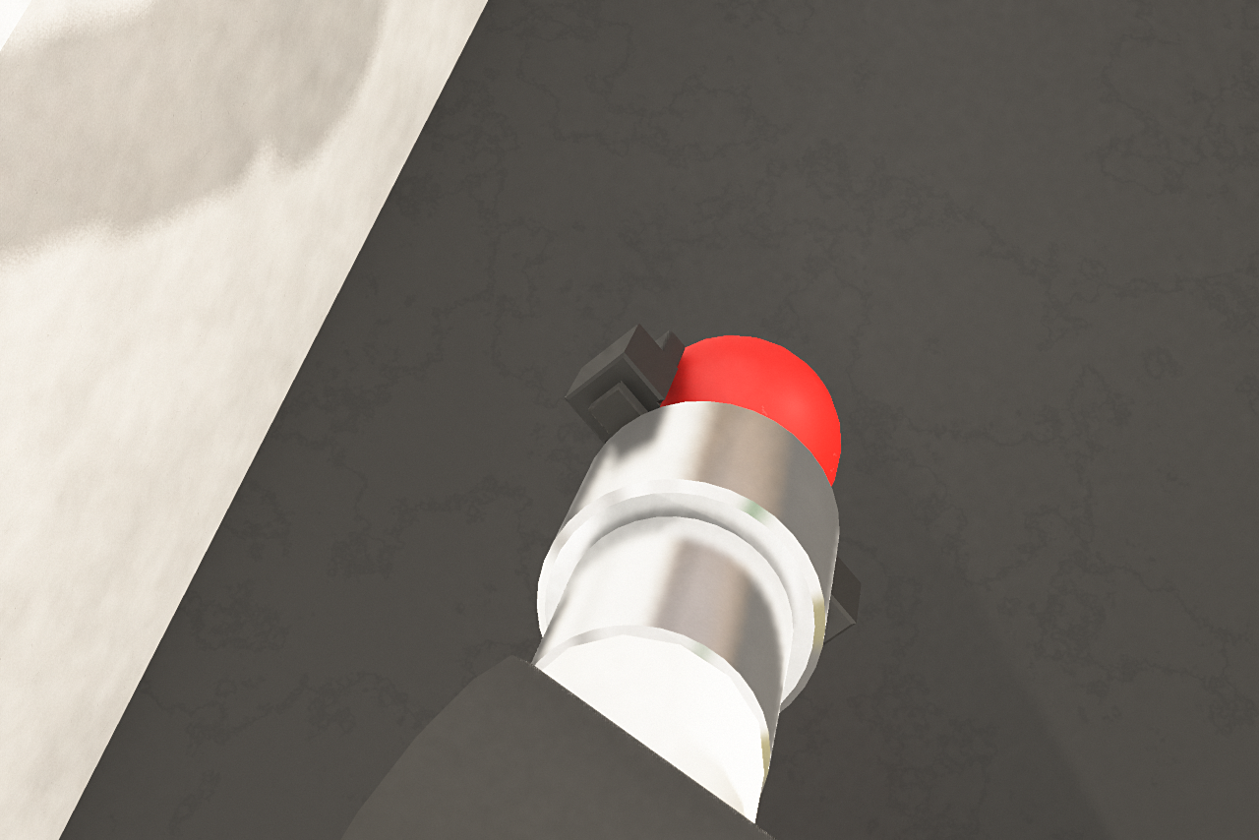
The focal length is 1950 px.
the surface at (662, 783) z-depth: 0.355 m
the surface at (788, 510) depth (from camera): 0.490 m
farther target (the surface at (335, 177), the surface at (456, 758)): The surface at (335, 177)
which farther the surface at (758, 778) or the surface at (264, 584): The surface at (264, 584)
sensor-to-surface at (1066, 151) distance: 1.006 m
